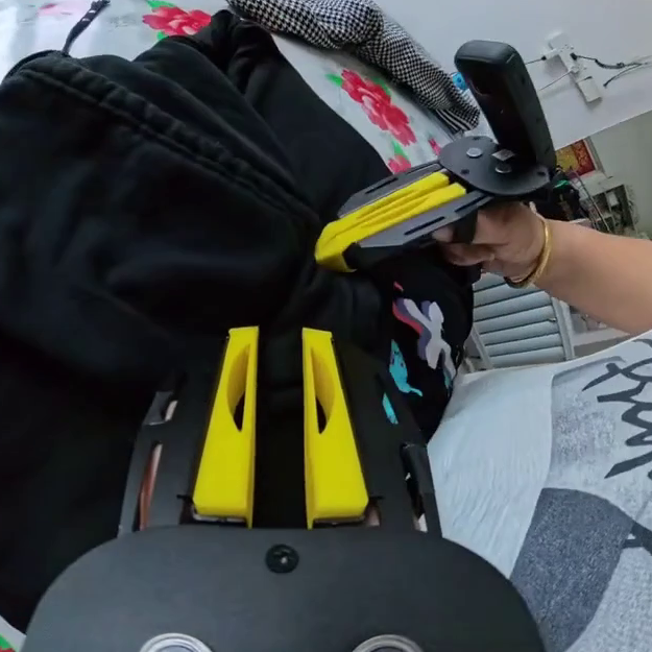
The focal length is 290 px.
Distance to the spot at pixel (x=424, y=397) exceeds distance to the spot at pixel (x=321, y=168) by how much? Measure in meters.
Answer:
0.064 meters
The spot at pixel (x=174, y=488) — depth? Measure in meters.
Answer:
0.058 meters
Can you estimate how far the spot at pixel (x=171, y=488) is from the spot at pixel (x=424, y=397)? Measure in meters.
Answer:
0.289 meters
Say which is nearer to the lens: the spot at pixel (x=534, y=356) or the spot at pixel (x=251, y=87).
Answer:
the spot at pixel (x=251, y=87)
Compute the depth of the spot at pixel (x=171, y=488) in camera coordinates. Measure in meters.
Answer:
0.058 meters
What's the camera's distance to the spot at pixel (x=410, y=381)? Measure in meters.
Answer:
0.293 meters
what's the real distance the spot at pixel (x=174, y=488) to the spot at pixel (x=410, y=381)
Measure in meters.
Answer:
0.265 meters
